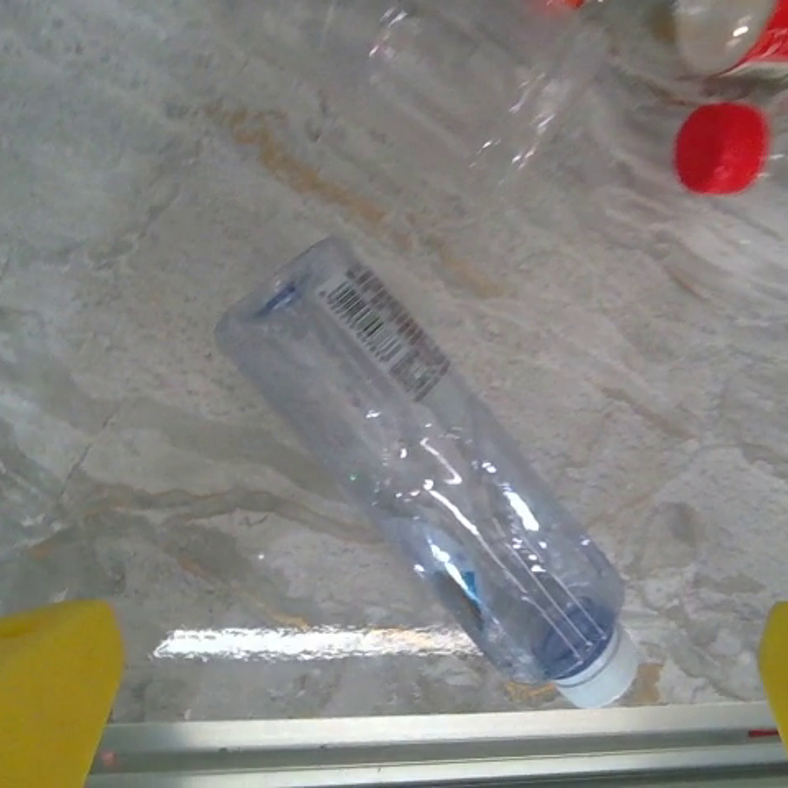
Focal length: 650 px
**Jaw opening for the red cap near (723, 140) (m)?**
About 0.03m.

